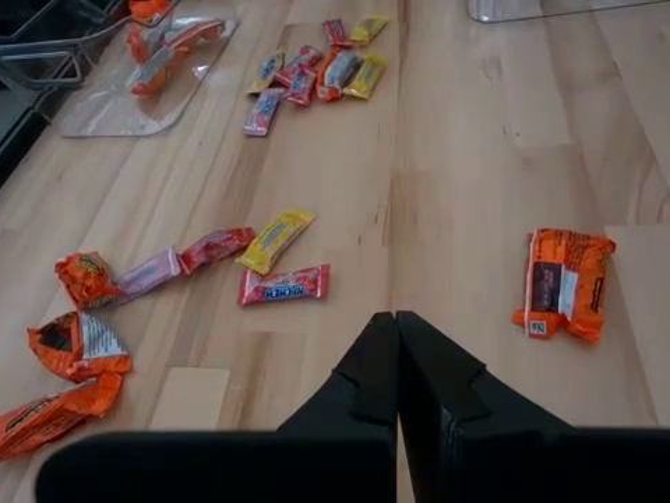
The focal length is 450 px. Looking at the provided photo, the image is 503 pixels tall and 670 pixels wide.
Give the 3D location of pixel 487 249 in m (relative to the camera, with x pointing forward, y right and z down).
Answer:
(0.292, 0.100, -0.001)

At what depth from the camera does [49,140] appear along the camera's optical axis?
1.581ft

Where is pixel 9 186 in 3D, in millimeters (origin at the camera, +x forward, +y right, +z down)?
(446, -319, -64)

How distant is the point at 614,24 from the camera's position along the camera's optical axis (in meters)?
0.406

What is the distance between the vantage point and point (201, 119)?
17.56 inches

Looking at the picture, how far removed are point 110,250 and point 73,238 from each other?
46mm

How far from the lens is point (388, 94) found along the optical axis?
0.411m

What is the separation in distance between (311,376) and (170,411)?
0.287ft

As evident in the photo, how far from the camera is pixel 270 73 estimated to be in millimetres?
450

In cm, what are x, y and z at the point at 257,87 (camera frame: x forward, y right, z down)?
(44.6, -7.6, -16.1)

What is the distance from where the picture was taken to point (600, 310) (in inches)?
9.61

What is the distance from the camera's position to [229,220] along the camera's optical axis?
1.168 ft

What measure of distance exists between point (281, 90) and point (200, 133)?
0.088m

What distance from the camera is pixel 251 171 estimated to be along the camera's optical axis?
15.17 inches

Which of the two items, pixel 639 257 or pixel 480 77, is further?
pixel 480 77

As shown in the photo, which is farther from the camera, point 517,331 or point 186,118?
point 186,118

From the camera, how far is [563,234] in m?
0.269

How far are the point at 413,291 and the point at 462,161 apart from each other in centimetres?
12.0

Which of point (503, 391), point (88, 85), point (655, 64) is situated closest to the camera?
point (503, 391)

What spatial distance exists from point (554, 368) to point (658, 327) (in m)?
0.062

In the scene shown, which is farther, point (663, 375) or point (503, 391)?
point (663, 375)

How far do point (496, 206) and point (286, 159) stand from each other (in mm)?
175

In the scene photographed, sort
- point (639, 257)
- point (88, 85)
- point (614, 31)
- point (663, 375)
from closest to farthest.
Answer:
1. point (663, 375)
2. point (639, 257)
3. point (614, 31)
4. point (88, 85)
